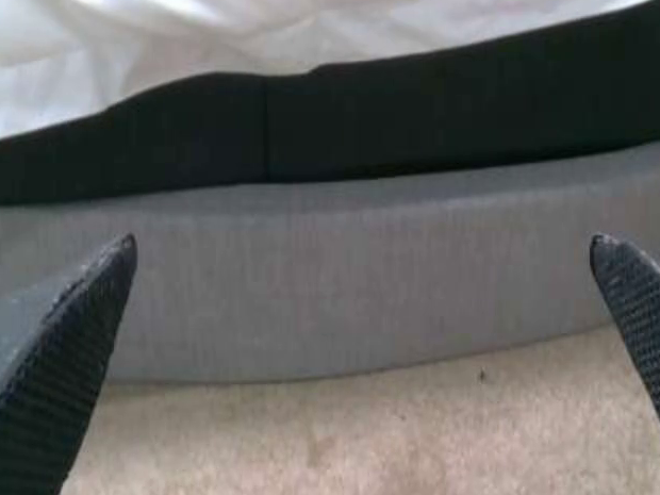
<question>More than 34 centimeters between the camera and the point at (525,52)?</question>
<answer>yes</answer>
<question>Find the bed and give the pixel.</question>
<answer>(361,282)</answer>
